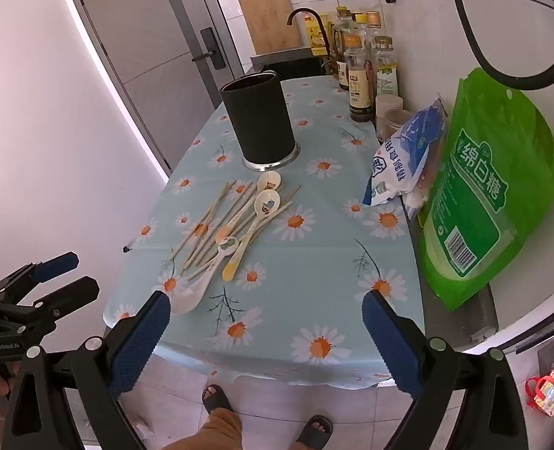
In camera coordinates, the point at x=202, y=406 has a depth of 91.3 centimeters.
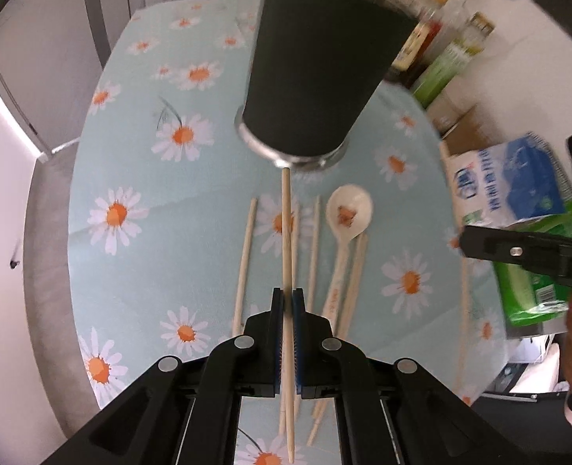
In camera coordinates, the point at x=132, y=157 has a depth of 19.2 centimeters.
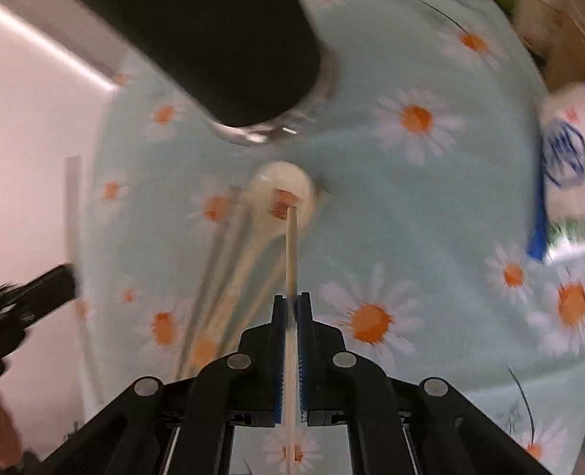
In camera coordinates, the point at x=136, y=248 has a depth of 22.5 centimeters.
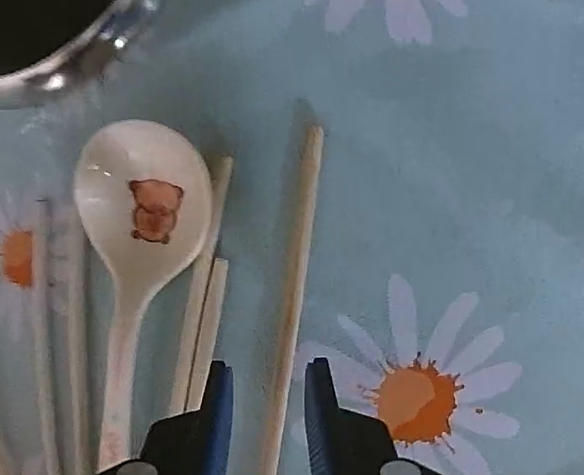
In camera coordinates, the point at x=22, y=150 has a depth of 16.0 centimeters.
